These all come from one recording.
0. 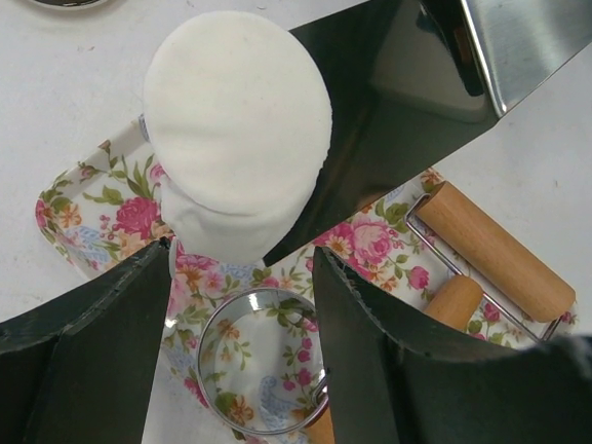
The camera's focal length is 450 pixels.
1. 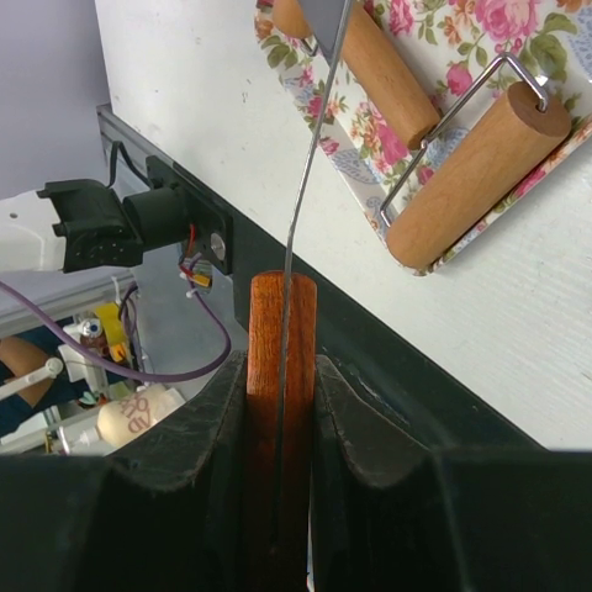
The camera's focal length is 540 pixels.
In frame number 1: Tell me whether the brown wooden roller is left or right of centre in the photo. Right
